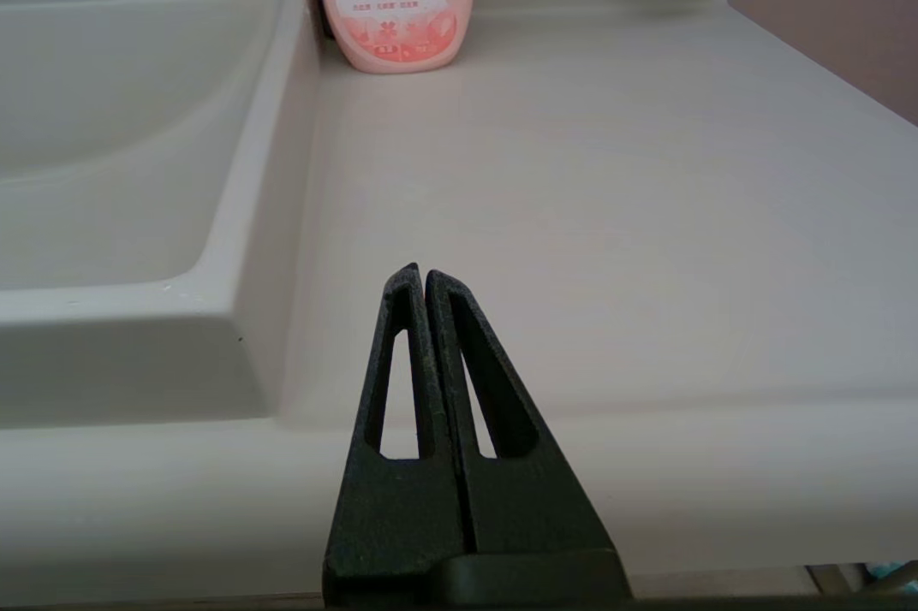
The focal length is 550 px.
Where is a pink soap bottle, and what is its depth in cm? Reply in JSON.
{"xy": [398, 35], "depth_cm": 38.8}
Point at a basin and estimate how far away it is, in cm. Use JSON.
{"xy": [98, 121], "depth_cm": 42.0}
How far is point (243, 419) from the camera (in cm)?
20.1
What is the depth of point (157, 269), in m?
0.34
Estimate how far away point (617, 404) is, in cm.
20.8
